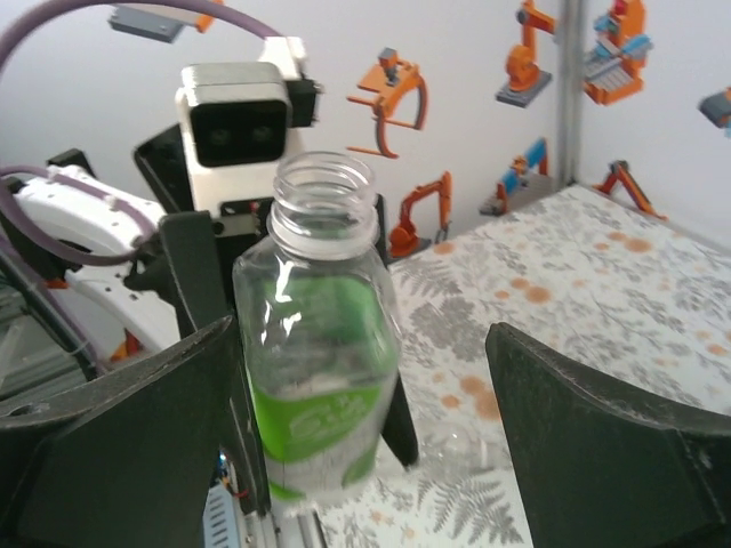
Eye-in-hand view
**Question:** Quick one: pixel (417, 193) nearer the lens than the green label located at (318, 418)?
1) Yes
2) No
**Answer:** 2

